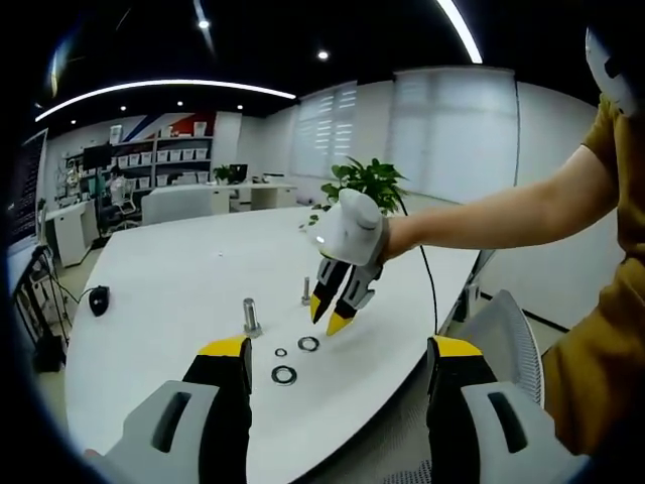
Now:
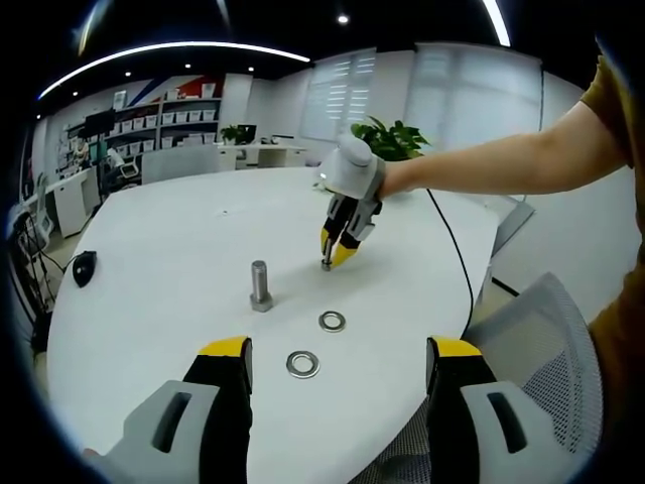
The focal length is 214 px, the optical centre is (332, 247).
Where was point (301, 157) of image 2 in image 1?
[292, 195]
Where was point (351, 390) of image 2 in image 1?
[321, 395]
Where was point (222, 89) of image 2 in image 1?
[213, 127]
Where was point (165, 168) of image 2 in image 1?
[163, 209]
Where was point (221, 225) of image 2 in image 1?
[217, 267]
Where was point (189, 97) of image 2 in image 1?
[182, 135]
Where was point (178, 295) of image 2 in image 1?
[186, 326]
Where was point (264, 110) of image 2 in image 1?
[254, 148]
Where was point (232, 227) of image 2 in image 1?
[227, 269]
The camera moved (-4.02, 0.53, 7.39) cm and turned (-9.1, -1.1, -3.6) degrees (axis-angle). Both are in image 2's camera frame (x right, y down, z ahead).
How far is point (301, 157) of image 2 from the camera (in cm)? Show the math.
In image 1: (292, 195)
Lens distortion: small
Without the rotation = (292, 195) rotated by (9.1, 1.1, 3.6) degrees = (299, 155)
Parallax in x = 299 - 301 = -2 px, too small to triangulate
Estimated depth ≈ 308.9 cm
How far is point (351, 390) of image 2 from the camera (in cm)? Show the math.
In image 1: (321, 395)
Lens distortion: too large to triangulate
Estimated depth ≈ 18.5 cm
